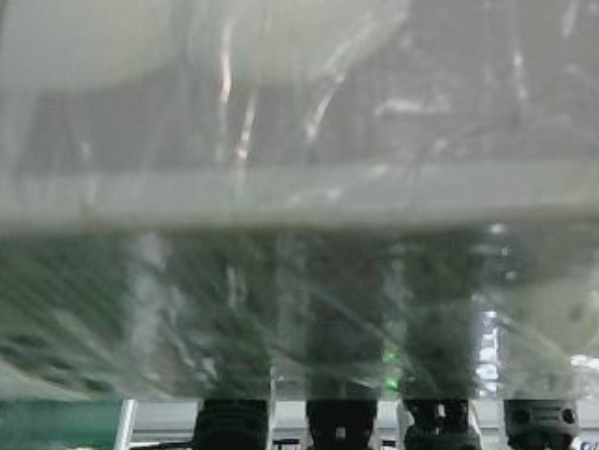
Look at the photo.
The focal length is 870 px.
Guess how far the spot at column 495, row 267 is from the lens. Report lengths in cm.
16.5 cm
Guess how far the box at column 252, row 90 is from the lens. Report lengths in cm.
15.2 cm
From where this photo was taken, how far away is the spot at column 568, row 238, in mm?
148 mm
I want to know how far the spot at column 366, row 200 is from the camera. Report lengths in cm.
14.2 cm
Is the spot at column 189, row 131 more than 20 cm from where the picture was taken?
no
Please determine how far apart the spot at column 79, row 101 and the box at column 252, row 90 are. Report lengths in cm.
3.1 cm
